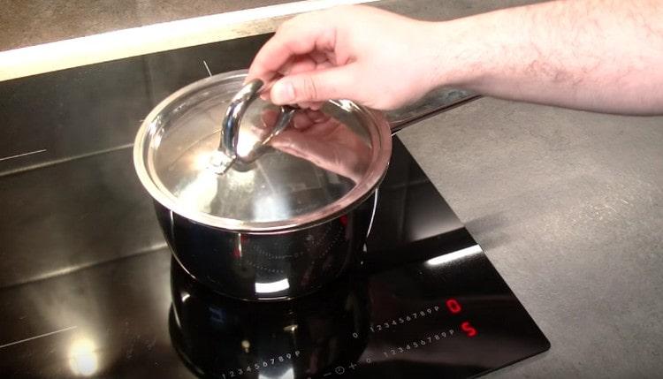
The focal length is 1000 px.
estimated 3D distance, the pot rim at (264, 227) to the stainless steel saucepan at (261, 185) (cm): 5.5
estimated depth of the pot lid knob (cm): 69.4
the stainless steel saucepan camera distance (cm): 70.0
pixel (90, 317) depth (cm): 73.2
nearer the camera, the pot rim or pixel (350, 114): pot rim
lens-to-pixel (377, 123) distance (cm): 74.2
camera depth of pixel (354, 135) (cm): 74.6
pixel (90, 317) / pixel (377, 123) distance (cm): 25.5
